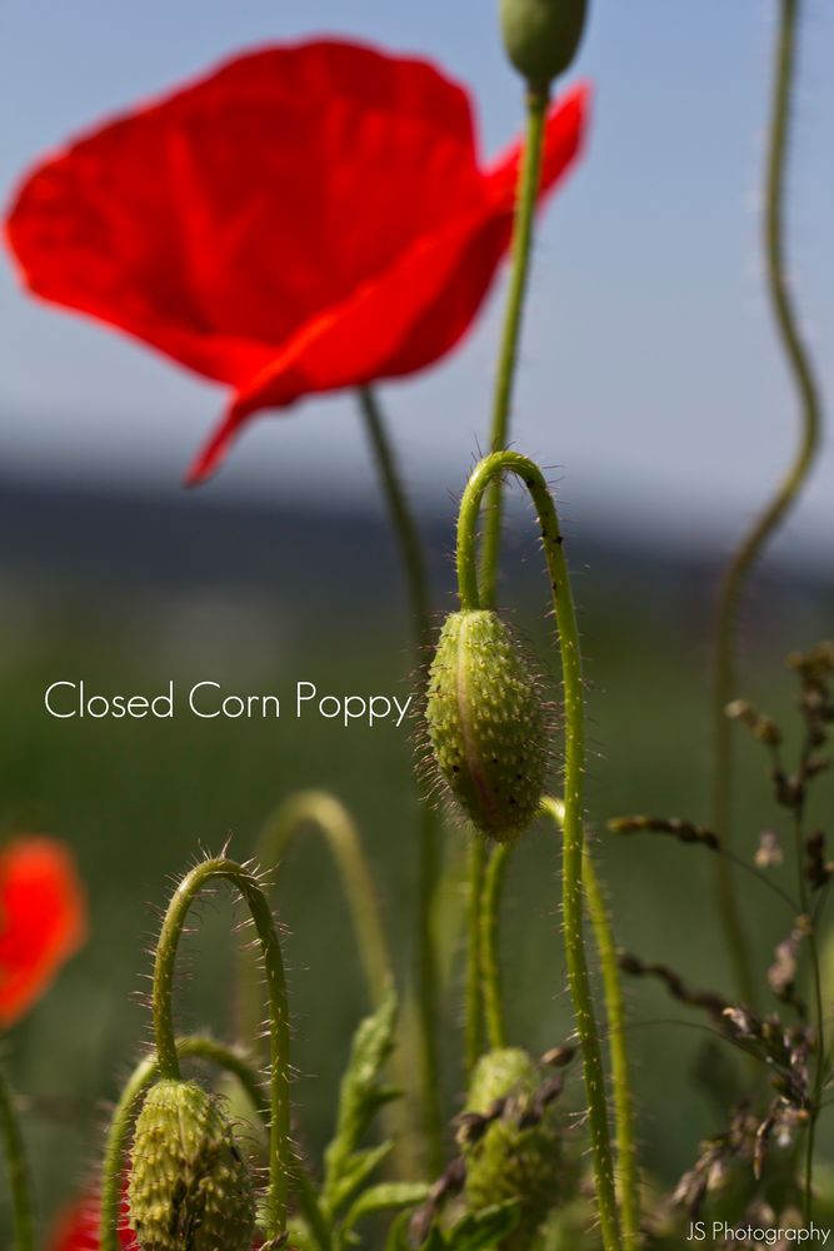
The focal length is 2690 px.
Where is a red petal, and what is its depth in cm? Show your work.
Pixel: (404, 299)
Edges: (190, 483), (588, 96)
Apparent size = √((588 - 190)² + (483 - 96)²) = 555 px
Actual size ≈ 6.4 cm
Depth = focal length × actual size / apparent size = 2690 × 6.4 / 555 = 31.0 cm
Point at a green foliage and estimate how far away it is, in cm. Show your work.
Pixel: (359, 1111)
Edges: (331, 1219), (391, 986)
Apparent size = √((391 - 331)² + (1219 - 986)²) = 241 px
Actual size ≈ 2.3 cm
Depth = focal length × actual size / apparent size = 2690 × 2.3 / 241 = 25.7 cm
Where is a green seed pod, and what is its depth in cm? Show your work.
Pixel: (487, 724)
Edges: (467, 612), (507, 840)
Apparent size = √((507 - 467)² + (840 - 612)²) = 231 px
Actual size ≈ 1.9 cm
Depth = focal length × actual size / apparent size = 2690 × 1.9 / 231 = 22.1 cm
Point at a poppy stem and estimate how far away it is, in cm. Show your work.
Pixel: (428, 818)
Edges: (365, 387), (440, 1162)
Apparent size = √((440 - 365)² + (1162 - 387)²) = 779 px
Actual size ≈ 8.3 cm
Depth = focal length × actual size / apparent size = 2690 × 8.3 / 779 = 28.7 cm
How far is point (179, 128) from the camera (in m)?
0.34
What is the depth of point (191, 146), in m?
0.34
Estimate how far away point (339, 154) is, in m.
0.34
